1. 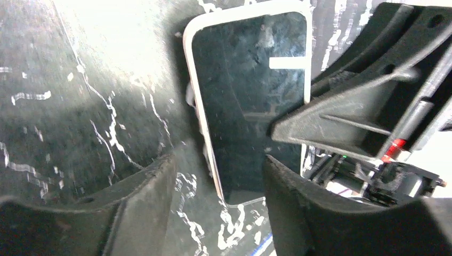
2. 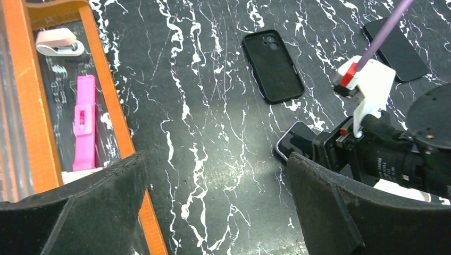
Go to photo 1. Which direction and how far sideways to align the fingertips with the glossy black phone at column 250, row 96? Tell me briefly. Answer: 2.1 cm right, roughly.
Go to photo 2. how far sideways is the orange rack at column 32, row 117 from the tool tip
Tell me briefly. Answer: Maybe 17.2 cm left.
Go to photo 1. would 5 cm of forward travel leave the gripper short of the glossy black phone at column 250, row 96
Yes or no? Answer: no
